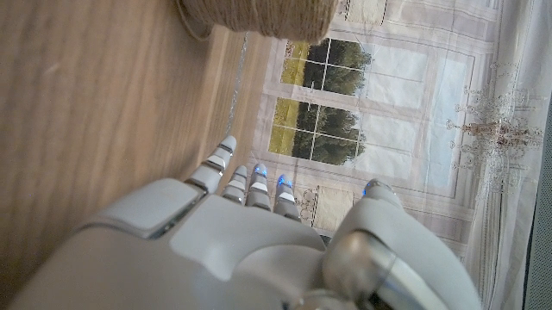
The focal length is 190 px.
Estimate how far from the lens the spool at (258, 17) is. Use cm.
12.7 centimetres

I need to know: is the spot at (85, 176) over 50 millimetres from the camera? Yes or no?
yes

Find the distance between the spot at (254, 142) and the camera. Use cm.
55.8 centimetres

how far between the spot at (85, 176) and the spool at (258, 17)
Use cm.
12.8 centimetres

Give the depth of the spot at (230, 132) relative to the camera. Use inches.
12.3 inches

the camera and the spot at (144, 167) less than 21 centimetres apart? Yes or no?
yes

